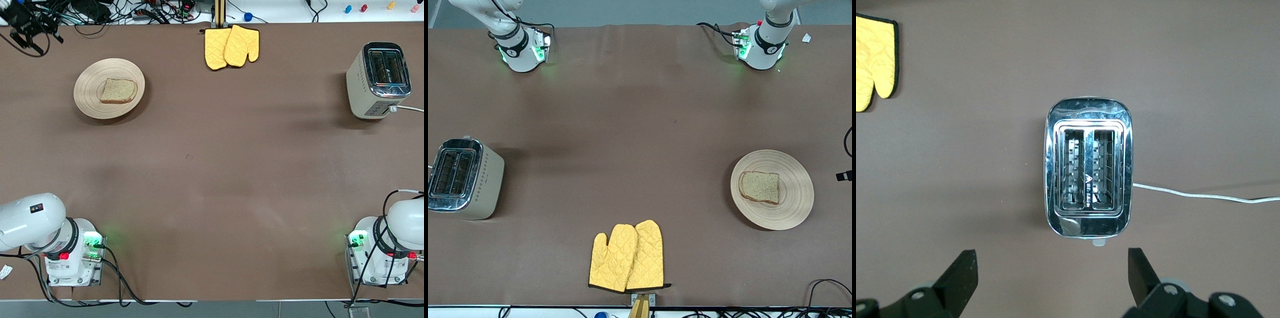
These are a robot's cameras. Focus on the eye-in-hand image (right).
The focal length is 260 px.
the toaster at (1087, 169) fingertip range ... 28.7 centimetres
